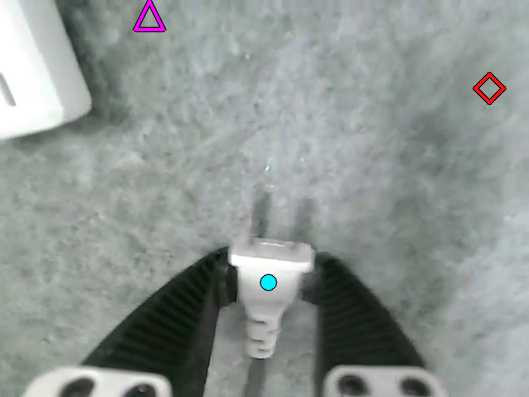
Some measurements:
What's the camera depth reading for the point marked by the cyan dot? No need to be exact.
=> 0.12 m.
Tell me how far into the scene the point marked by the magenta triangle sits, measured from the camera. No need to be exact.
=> 0.10 m.
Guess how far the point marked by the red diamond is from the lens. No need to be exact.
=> 0.11 m.
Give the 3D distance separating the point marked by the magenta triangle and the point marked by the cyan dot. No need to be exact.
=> 0.08 m.
